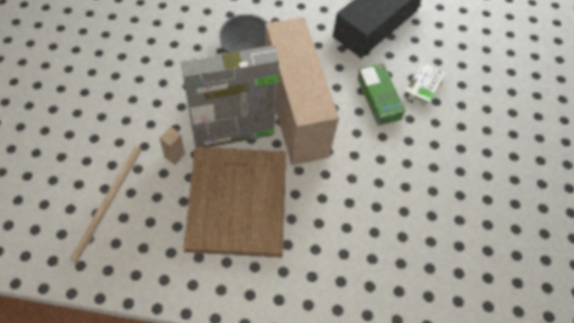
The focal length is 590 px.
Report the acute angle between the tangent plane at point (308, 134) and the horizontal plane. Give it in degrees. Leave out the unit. 90
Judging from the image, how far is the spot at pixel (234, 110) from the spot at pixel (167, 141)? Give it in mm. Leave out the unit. 134
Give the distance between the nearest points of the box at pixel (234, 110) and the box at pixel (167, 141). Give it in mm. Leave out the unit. 22
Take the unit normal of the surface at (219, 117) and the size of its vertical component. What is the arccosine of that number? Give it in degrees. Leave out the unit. 90
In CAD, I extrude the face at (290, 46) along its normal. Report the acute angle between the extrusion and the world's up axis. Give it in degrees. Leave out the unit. 0
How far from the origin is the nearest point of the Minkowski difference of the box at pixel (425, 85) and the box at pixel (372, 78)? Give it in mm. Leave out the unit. 23
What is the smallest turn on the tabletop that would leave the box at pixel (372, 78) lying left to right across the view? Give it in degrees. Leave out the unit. 73
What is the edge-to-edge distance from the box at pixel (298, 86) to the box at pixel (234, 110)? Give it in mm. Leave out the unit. 16
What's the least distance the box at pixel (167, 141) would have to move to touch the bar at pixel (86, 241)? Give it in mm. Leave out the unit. 47
